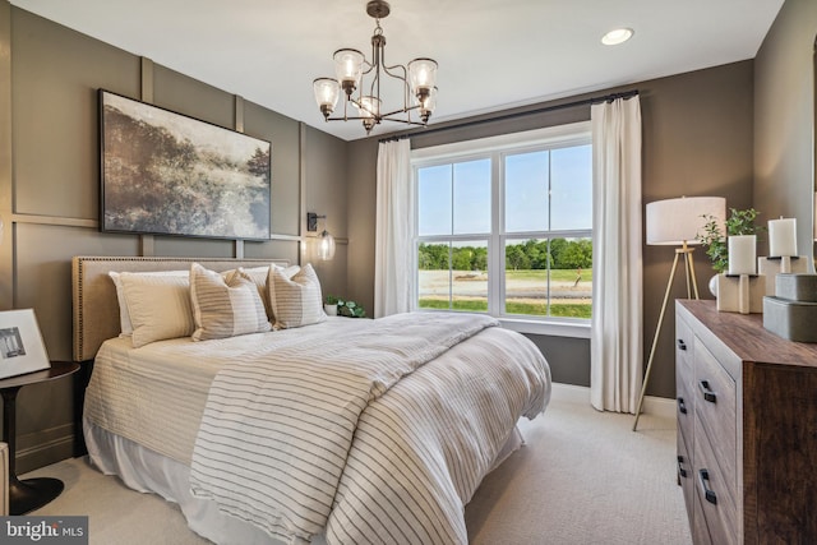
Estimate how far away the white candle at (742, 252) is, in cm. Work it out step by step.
Edges: (741, 235), (741, 275)
Actual size ≈ 16.6 cm
Apparent size = 275 - 235 = 40 px
Focal length ≈ 400 px
Depth = focal length * actual size / apparent size = 400 * 16.6 / 40 = 166.0 cm
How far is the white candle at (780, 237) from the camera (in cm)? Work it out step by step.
Edges: (782, 218), (782, 257)
Actual size ≈ 15.0 cm
Apparent size = 257 - 218 = 39 px
Depth = focal length * actual size / apparent size = 400 * 15.0 / 39 = 153.8 cm
